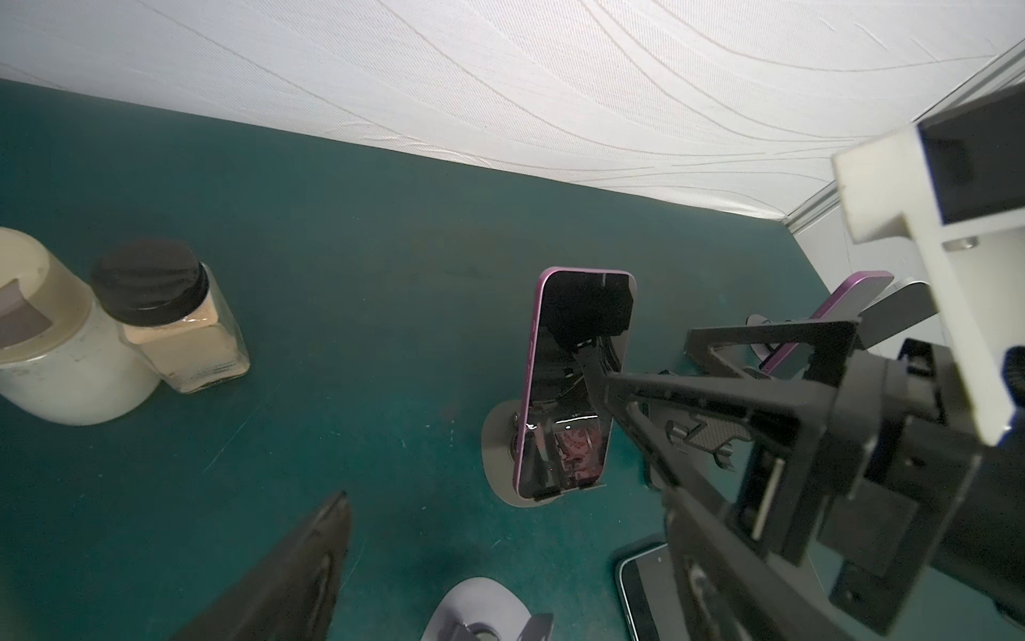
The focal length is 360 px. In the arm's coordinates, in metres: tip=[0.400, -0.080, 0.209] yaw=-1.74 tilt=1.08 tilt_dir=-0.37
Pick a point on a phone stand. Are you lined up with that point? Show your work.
Phone stand: pixel (499, 423)
Where the gripper would land, going straight down: (402, 541)
Offset right in the picture ≈ 0.072 m
Offset up in the picture ≈ 0.083 m
Picture right, in the arm's axes = (cos(yaw), sin(yaw)) = (cos(-1.74), sin(-1.74)) = (-0.168, -0.986)
Picture up, in the arm's axes = (-sin(yaw), cos(yaw)) = (0.986, -0.168)
Move = offset right · picture right + offset up · picture up = 0.072 · (-0.168, -0.986) + 0.083 · (0.986, -0.168) = (0.070, -0.085) m
Goal = tip + move = (0.400, -0.080) + (0.070, -0.085) = (0.470, -0.165) m
Length of the move = √(0.070² + (-0.085)²) = 0.110 m
Lined up (within 0.02 m)? 0.110 ≥ 0.02, so no
